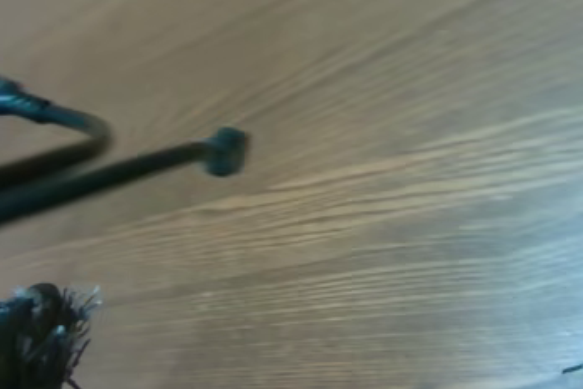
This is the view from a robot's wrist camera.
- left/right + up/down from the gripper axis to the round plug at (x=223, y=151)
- 12.2 centimeters to the left, 17.8 centimeters down.
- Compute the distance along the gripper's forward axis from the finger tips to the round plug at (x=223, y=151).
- About 38.9 centimeters.
